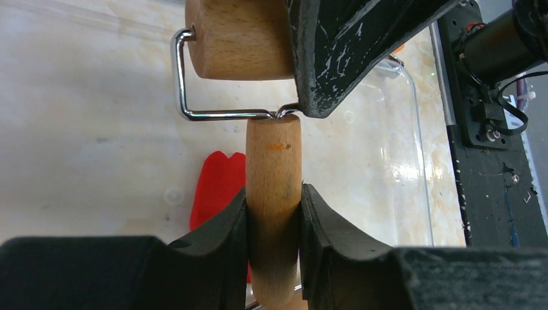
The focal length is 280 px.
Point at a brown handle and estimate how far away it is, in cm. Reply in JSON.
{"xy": [273, 144], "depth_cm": 10.2}
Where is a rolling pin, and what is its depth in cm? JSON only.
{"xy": [240, 48], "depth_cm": 8.2}
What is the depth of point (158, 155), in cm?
17.5
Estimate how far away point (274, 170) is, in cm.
10.5
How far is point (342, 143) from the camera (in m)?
0.232
